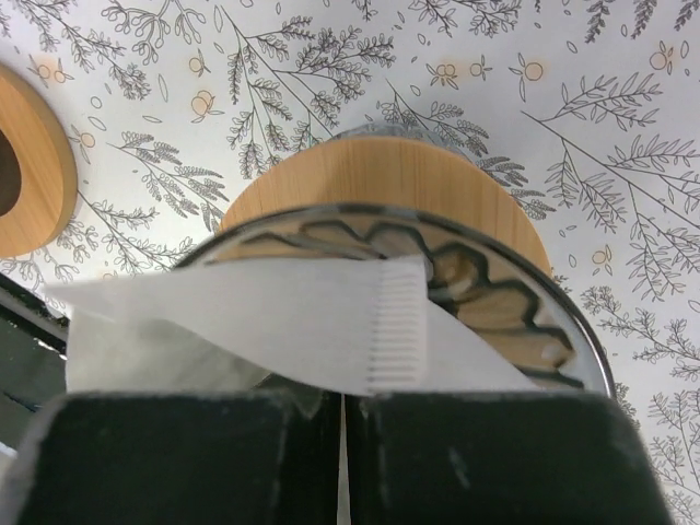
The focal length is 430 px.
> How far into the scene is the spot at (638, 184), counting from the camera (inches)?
8.7 inches
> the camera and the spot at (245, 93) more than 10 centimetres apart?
Yes
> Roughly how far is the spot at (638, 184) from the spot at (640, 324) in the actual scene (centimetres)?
8.5 centimetres
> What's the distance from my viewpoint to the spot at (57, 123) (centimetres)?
24.3 centimetres
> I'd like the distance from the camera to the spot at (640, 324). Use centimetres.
25.0 centimetres
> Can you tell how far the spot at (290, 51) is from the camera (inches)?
8.5 inches
